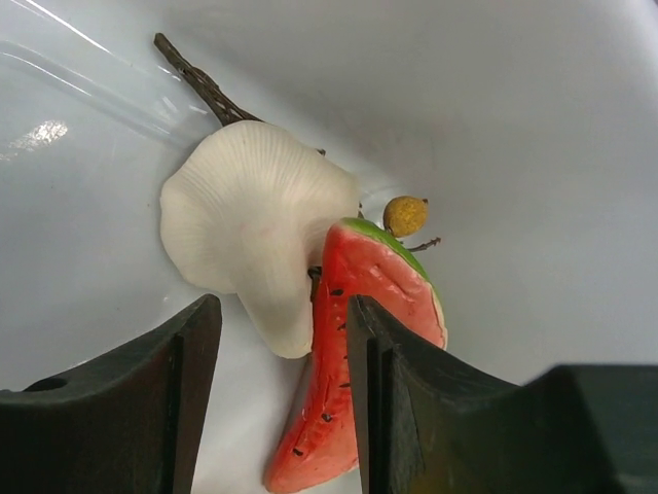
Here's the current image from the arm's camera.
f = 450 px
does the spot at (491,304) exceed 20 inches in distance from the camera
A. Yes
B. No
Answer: B. No
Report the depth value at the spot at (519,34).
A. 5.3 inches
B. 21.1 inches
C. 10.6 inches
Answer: A. 5.3 inches
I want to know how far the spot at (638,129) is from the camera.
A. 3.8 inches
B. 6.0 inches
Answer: B. 6.0 inches
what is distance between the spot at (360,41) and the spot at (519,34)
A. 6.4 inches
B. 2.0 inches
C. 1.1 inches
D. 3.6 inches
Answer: B. 2.0 inches
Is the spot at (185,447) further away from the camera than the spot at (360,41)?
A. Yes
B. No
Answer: B. No
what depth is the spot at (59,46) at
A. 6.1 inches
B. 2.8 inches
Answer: A. 6.1 inches
